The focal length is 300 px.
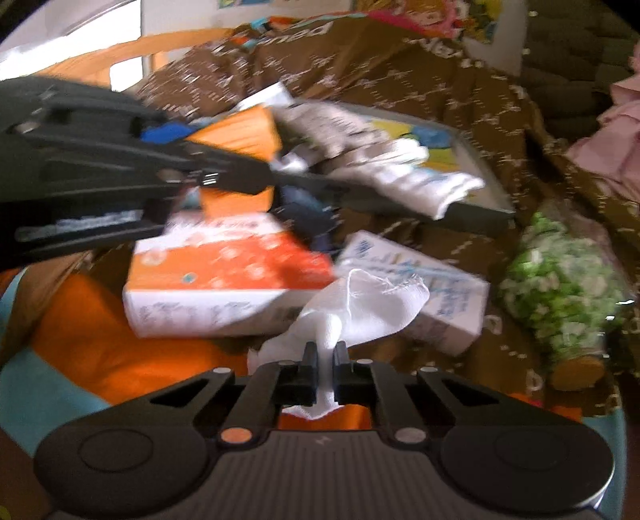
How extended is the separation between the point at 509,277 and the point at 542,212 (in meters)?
0.08

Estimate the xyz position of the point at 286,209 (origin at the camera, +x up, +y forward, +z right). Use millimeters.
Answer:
(52, 218, -28)

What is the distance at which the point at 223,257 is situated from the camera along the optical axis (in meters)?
0.17

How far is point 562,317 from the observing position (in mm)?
173

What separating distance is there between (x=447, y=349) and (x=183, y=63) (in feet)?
2.40

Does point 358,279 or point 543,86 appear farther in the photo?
point 543,86

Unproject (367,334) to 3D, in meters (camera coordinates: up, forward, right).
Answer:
(-0.028, 0.147, 0.022)

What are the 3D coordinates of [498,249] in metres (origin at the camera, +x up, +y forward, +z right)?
(0.028, 0.259, 0.174)

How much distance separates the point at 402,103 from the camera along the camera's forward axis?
46.9 centimetres

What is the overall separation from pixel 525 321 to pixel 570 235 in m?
0.10

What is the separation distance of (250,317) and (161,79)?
21.85 inches

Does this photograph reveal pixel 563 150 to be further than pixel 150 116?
Yes

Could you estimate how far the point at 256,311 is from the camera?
16.9 cm

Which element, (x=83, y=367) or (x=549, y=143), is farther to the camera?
(x=549, y=143)

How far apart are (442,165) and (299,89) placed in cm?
30.1

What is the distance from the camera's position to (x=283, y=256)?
18.9 cm

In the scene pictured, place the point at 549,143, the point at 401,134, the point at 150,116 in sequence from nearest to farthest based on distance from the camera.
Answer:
1. the point at 150,116
2. the point at 401,134
3. the point at 549,143

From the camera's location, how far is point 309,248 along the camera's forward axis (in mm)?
202

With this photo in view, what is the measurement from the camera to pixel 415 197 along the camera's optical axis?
0.710 ft

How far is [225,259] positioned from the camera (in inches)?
6.79

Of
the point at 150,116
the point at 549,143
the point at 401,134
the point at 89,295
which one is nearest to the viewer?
the point at 150,116

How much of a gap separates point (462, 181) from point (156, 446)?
0.27 m

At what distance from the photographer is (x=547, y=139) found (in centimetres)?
47.7
